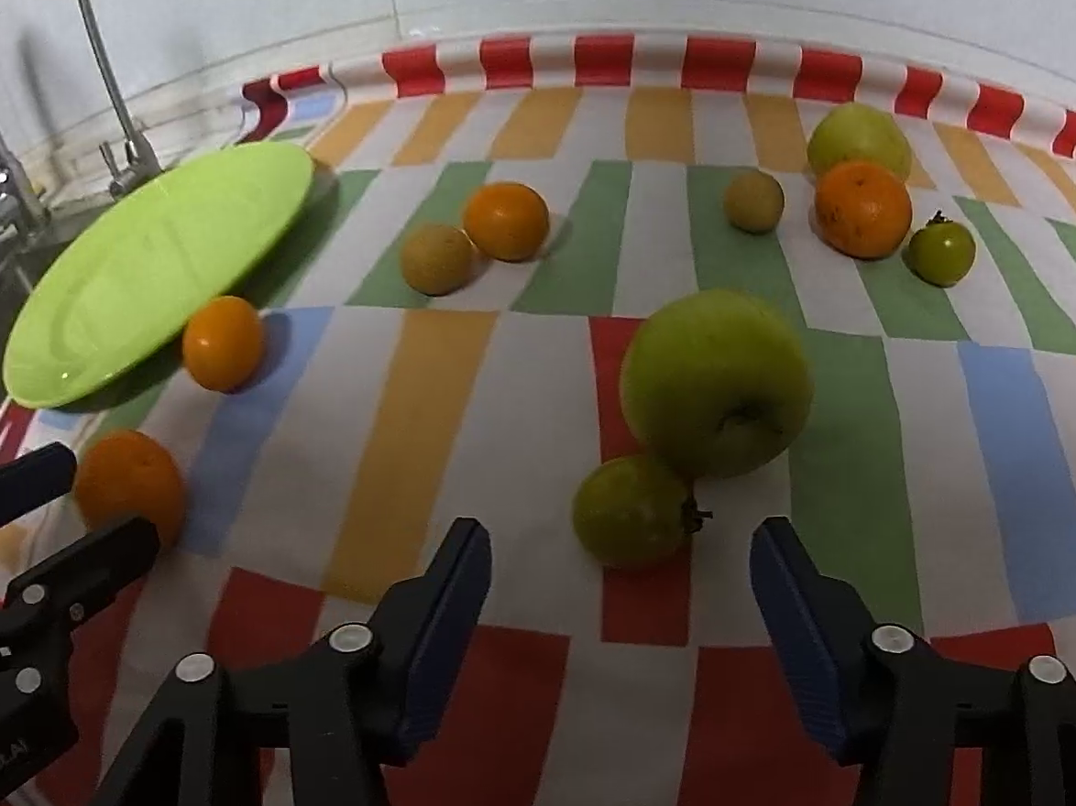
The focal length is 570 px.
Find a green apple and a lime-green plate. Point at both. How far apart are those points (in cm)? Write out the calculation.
Green apple: pixel (716, 380), depth ≈ 12.6 cm
Lime-green plate: pixel (197, 227), depth ≈ 24.9 cm
Difference in the image plane ≈ 27.7 cm
Depth difference = 24.9 - 12.6 = 12.3 cm
Total distance = √(difference in the image plane² + depth difference²) = √(27.7² + 12.3²) = 30.3 cm
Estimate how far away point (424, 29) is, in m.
0.331
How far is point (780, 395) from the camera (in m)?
0.129
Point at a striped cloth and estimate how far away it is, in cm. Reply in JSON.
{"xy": [1072, 455], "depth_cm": 15.2}
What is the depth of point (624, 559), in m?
0.129
